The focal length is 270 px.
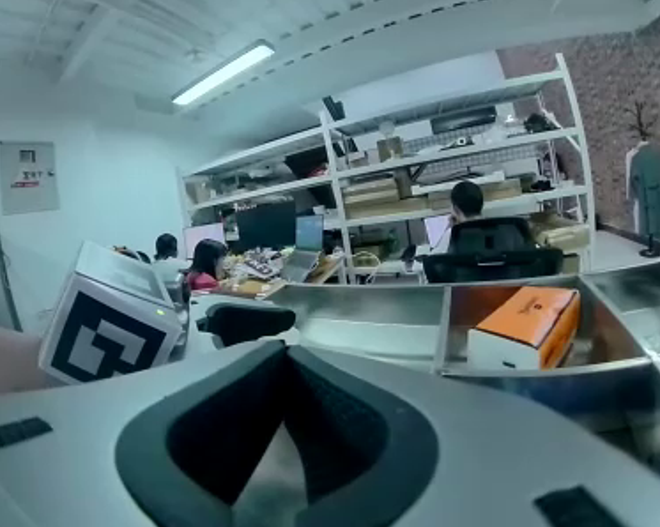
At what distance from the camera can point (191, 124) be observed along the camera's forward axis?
285.8cm

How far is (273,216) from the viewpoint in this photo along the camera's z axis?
2.062 meters

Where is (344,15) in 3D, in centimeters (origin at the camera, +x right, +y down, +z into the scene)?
(20.8, -213.3, 173.0)

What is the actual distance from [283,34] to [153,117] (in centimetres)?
172.8

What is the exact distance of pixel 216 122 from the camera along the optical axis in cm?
302.0

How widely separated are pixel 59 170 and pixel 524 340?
2.691 metres

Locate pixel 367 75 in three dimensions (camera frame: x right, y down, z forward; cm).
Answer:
(44.8, -192.0, 234.9)

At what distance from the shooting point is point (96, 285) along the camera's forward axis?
0.107m

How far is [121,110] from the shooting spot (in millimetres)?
1888

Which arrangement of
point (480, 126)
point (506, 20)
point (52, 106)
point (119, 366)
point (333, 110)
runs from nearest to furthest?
point (119, 366), point (52, 106), point (506, 20), point (333, 110), point (480, 126)

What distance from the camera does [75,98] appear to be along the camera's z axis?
4.504 ft

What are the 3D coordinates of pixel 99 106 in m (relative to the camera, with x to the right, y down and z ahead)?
(-2.184, -1.435, 1.684)

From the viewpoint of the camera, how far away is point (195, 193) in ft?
9.541

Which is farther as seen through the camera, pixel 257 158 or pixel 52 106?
pixel 257 158

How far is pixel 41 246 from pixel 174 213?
4.882ft

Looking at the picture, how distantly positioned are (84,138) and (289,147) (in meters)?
1.934

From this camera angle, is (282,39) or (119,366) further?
(282,39)

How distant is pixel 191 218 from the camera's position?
2.871 meters

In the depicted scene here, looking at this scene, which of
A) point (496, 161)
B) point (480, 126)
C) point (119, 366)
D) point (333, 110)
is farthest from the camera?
point (480, 126)

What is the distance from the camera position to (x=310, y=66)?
239.2 centimetres

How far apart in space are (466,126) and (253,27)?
5002mm

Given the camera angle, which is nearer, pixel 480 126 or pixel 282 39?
pixel 282 39

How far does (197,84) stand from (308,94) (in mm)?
1298
